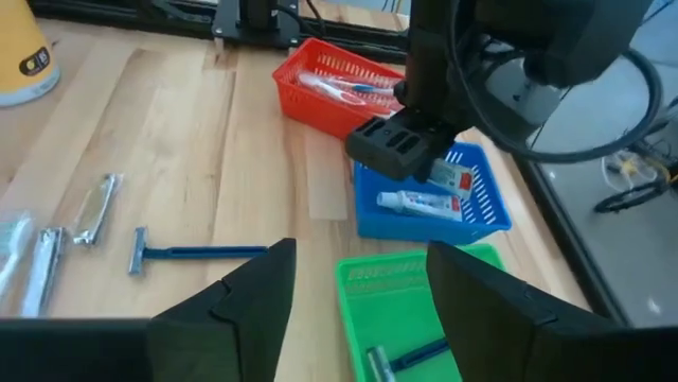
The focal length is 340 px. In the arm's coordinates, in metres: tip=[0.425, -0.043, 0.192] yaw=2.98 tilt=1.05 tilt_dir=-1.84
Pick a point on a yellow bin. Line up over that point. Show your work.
Yellow bin: at (29, 69)
Spot straight below the gripper: (300, 378)
Offset right in the picture ~ -0.311 m
Offset up in the picture ~ 0.269 m
Picture right, in the arm's axes = (cos(yaw), sin(yaw)) = (cos(2.98), sin(2.98)) = (-0.987, 0.161)
Picture up, in the arm's axes = (-sin(yaw), cos(yaw)) = (-0.161, -0.987)
Move = offset right * picture right + offset up * picture up = -0.311 * (-0.987, 0.161) + 0.269 * (-0.161, -0.987) = (0.264, -0.316) m
New position = tip + move = (0.425, -0.043) + (0.264, -0.316) = (0.689, -0.359) m
Distance to move = sqrt(0.264**2 + (-0.316)**2) = 0.412 m
Lined up before the move (within 0.02 m)? 0.412 >= 0.02, so no
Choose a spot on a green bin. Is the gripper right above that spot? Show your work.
Green bin: at (389, 316)
Spot straight below the gripper: (300, 378)
Offset right in the picture ~ 0.075 m
Offset up in the picture ~ 0.053 m
Picture right, in the arm's axes = (cos(yaw), sin(yaw)) = (cos(2.98), sin(2.98)) = (-0.987, 0.161)
Picture up, in the arm's axes = (-sin(yaw), cos(yaw)) = (-0.161, -0.987)
Move = offset right * picture right + offset up * picture up = 0.075 * (-0.987, 0.161) + 0.053 * (-0.161, -0.987) = (-0.083, -0.040) m
New position = tip + move = (0.425, -0.043) + (-0.083, -0.040) = (0.342, -0.083) m
Distance to move = sqrt((-0.083)**2 + (-0.040)**2) = 0.092 m
Lined up (within 0.02 m)? 0.092 >= 0.02, so no
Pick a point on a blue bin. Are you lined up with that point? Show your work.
Blue bin: at (382, 223)
Spot straight below the gripper: (300, 378)
Offset right in the picture ~ 0.064 m
Offset up in the picture ~ 0.127 m
Picture right, in the arm's axes = (cos(yaw), sin(yaw)) = (cos(2.98), sin(2.98)) = (-0.987, 0.161)
Picture up, in the arm's axes = (-sin(yaw), cos(yaw)) = (-0.161, -0.987)
Move = offset right * picture right + offset up * picture up = 0.064 * (-0.987, 0.161) + 0.127 * (-0.161, -0.987) = (-0.084, -0.115) m
New position = tip + move = (0.425, -0.043) + (-0.084, -0.115) = (0.341, -0.158) m
Distance to move = sqrt((-0.084)**2 + (-0.115)**2) = 0.142 m
Lined up (within 0.02 m)? 0.142 >= 0.02, so no
